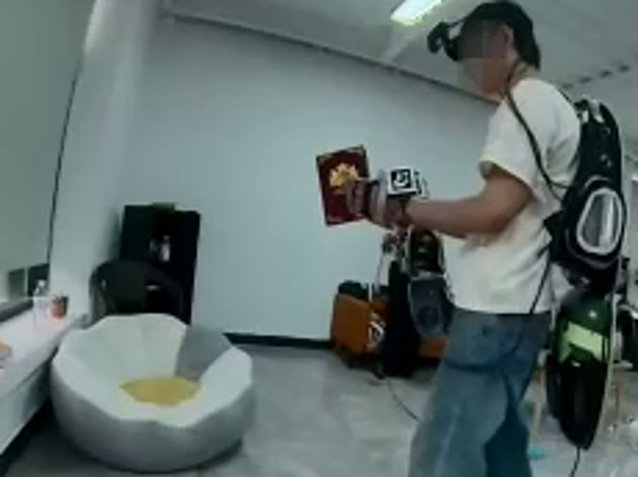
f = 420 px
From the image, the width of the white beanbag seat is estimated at 2.5 feet.
